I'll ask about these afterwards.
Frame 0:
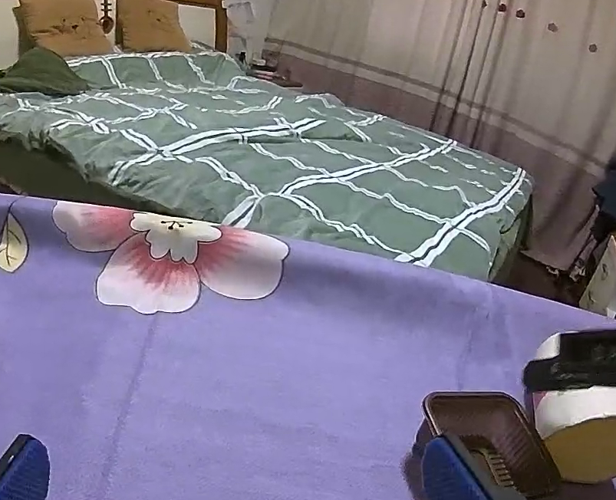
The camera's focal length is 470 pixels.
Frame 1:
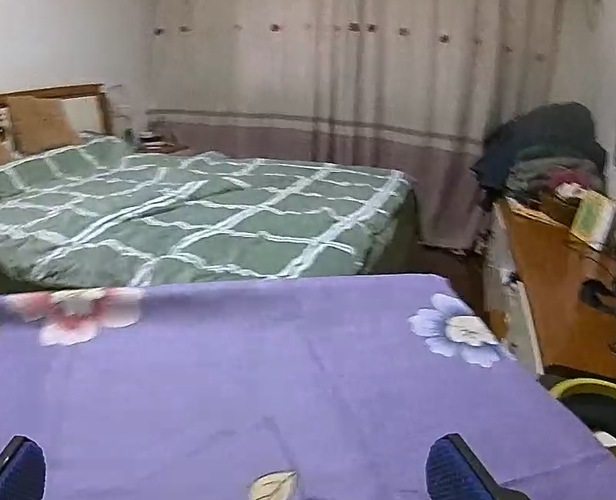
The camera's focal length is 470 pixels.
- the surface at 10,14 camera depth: 217 cm
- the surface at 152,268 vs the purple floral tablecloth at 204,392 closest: the purple floral tablecloth at 204,392
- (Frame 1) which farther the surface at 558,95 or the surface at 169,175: the surface at 558,95
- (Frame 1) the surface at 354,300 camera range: 58 cm
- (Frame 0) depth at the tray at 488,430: 24 cm
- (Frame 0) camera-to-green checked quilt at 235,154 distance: 114 cm
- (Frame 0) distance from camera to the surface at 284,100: 202 cm
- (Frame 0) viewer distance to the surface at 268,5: 325 cm
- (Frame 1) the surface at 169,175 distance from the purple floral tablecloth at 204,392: 182 cm
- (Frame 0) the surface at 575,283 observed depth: 262 cm
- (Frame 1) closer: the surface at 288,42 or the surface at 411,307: the surface at 411,307
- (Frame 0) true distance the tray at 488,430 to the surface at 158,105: 152 cm
